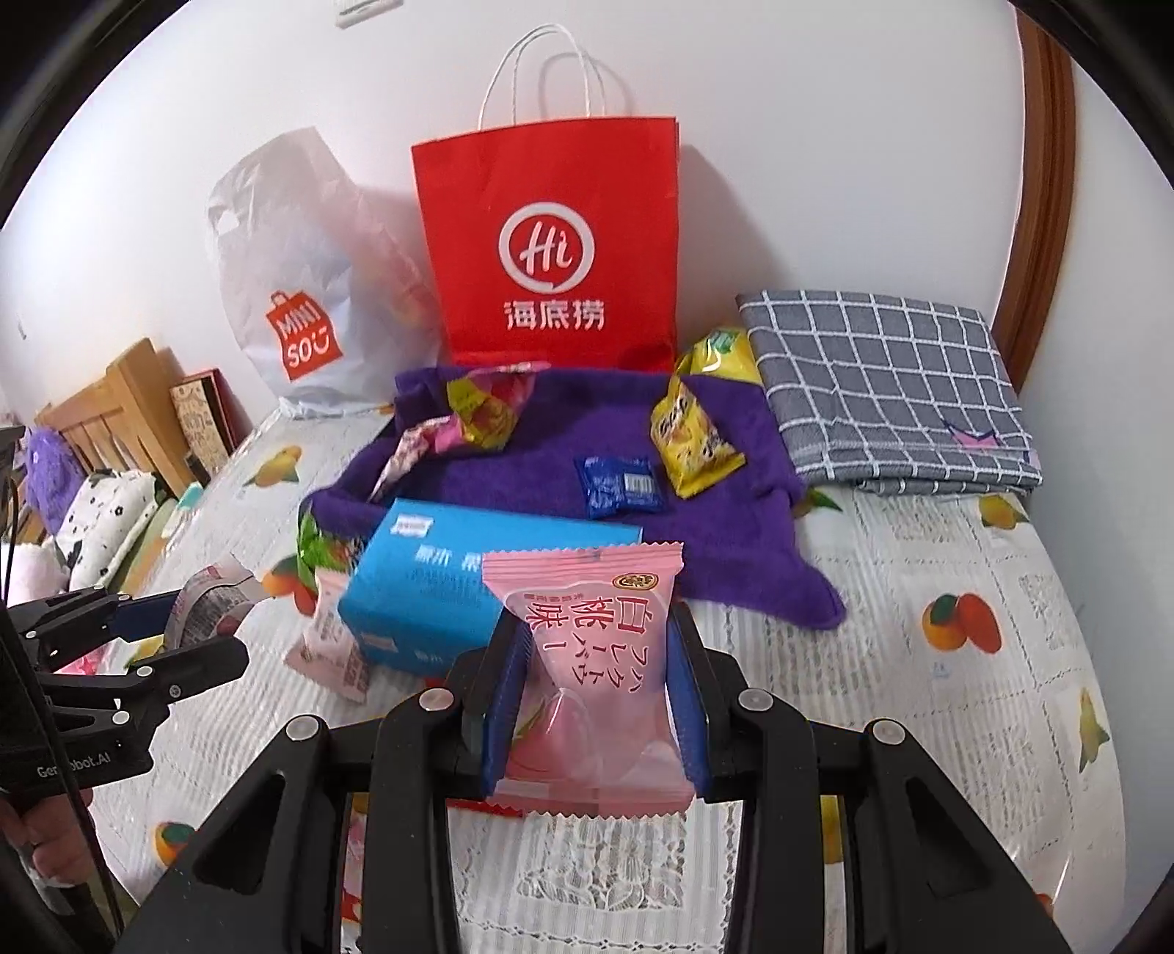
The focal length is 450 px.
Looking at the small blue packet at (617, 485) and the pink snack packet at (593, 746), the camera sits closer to the pink snack packet.
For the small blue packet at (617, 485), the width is 5.4 cm.
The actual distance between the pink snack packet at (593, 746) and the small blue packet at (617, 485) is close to 23.7 cm.
